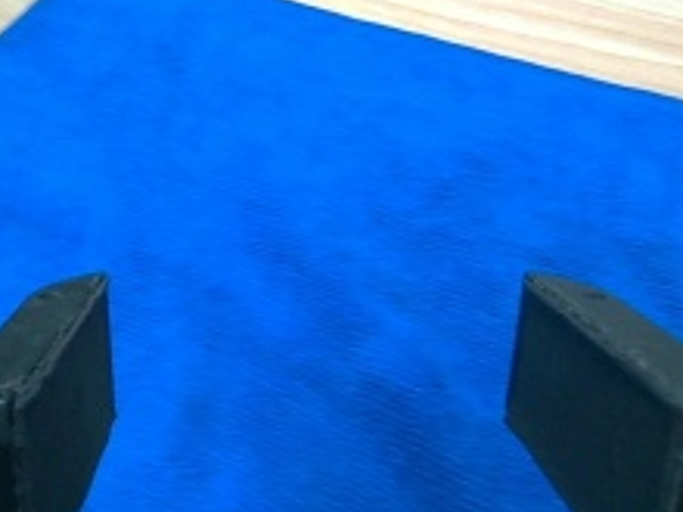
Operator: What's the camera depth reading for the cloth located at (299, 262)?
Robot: About 21 centimeters
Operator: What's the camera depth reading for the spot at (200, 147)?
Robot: About 24 centimeters
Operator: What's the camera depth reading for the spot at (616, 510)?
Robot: About 8 centimeters
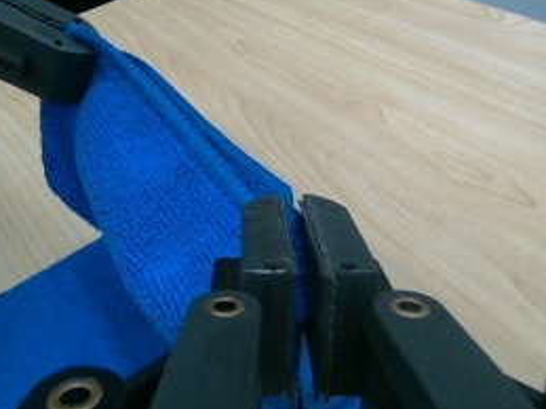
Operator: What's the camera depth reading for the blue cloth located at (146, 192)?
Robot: About 14 centimeters
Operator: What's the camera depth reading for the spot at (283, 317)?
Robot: About 8 centimeters
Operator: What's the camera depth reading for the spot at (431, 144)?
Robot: About 28 centimeters
